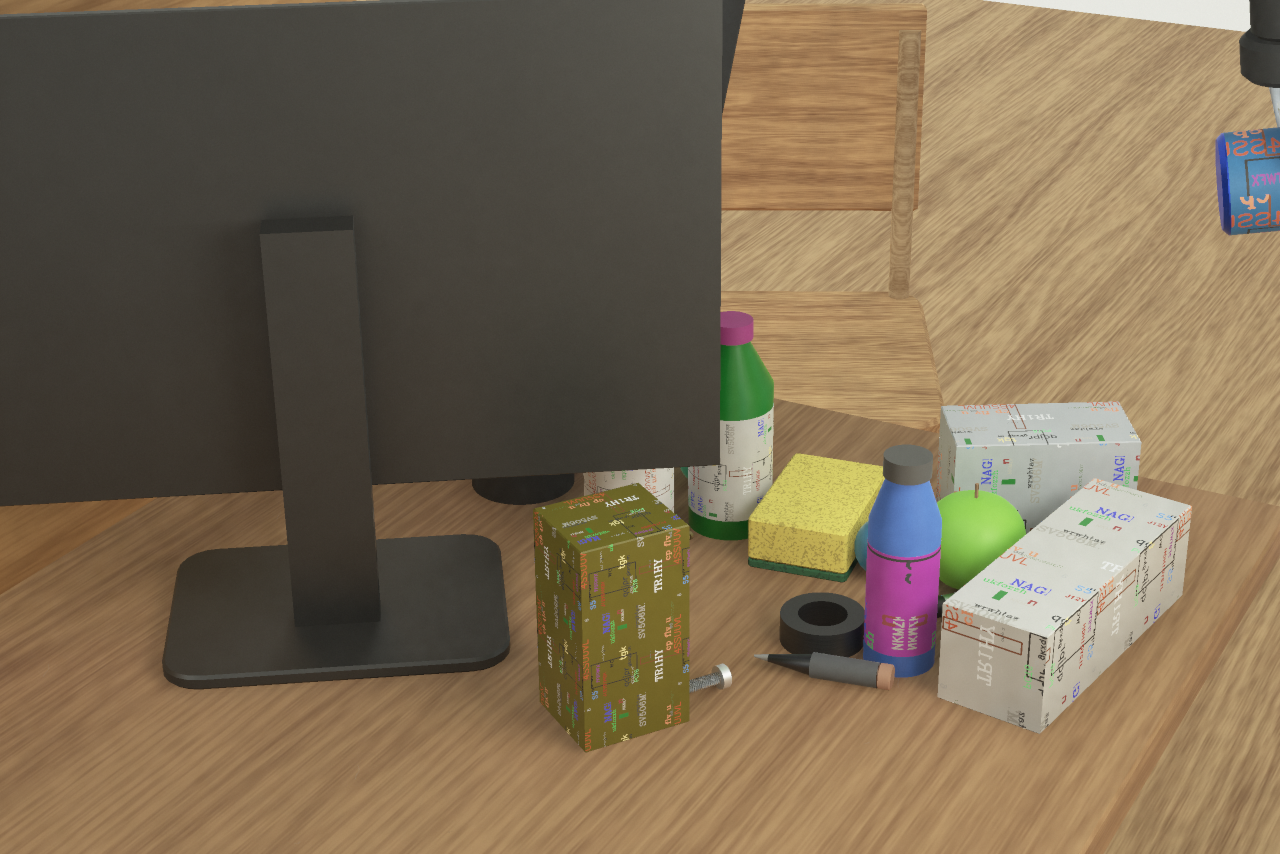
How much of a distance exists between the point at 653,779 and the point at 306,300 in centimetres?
35.4

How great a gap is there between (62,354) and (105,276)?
0.059 m

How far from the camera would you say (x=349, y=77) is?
1.294 metres

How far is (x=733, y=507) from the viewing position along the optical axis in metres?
1.527

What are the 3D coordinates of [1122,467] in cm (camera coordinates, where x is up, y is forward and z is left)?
(-2.8, 149.5, -32.9)

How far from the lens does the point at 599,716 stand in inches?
50.97

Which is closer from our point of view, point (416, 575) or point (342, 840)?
point (342, 840)

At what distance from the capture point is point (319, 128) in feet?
4.282

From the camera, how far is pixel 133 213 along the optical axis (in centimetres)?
131.5

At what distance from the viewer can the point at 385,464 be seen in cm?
140.4

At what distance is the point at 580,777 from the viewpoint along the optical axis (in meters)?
1.278

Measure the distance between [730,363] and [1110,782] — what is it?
1.300ft

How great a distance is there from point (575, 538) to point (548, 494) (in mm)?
337

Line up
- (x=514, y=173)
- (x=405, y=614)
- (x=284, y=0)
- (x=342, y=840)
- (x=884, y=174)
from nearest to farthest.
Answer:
(x=342, y=840) < (x=514, y=173) < (x=405, y=614) < (x=284, y=0) < (x=884, y=174)

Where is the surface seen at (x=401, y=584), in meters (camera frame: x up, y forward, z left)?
(-0.105, 1.466, 0.160)

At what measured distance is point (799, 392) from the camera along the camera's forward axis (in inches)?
103.87

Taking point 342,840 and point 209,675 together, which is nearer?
point 342,840

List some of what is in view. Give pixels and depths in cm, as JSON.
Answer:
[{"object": "bottle", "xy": [741, 439], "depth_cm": 150.5}]
